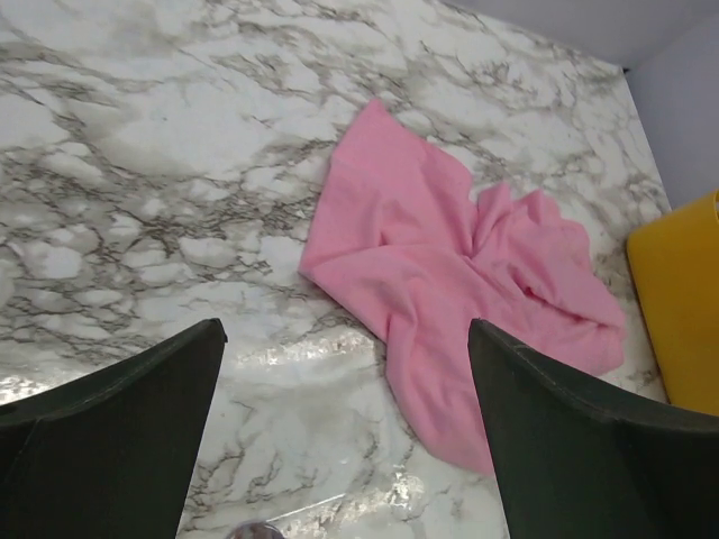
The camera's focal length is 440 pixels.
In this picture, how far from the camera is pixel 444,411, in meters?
0.354 m.
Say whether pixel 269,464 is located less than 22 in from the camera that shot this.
Yep.
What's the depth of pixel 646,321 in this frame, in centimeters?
55.9 cm.
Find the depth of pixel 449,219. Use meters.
0.441 m.
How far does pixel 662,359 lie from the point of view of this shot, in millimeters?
541 mm.
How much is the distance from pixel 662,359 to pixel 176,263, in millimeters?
566 mm.
